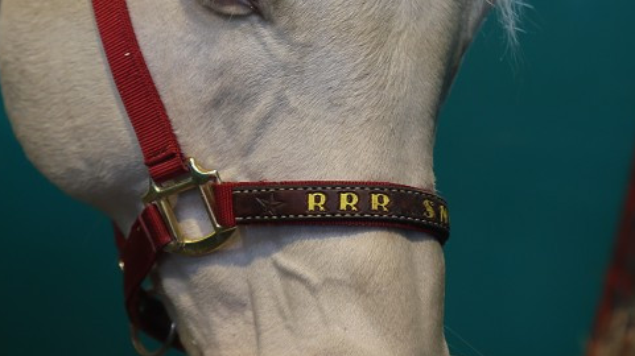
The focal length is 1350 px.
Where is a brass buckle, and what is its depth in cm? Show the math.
Pixel: (172, 212)
Edges: (174, 179), (207, 252)
Size in pixels = sqrt((207 - 174)^2 + (252 - 179)^2) = 80 px
Physical size ≈ 4.5 cm
Distance from the camera = focal length * physical size / size in pixels = 1350 * 4.5 / 80 = 75.9 cm
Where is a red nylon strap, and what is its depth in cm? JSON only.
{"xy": [119, 28], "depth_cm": 78.0}
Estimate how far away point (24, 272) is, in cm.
135.4
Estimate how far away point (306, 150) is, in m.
0.750
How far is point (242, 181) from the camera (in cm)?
76.4
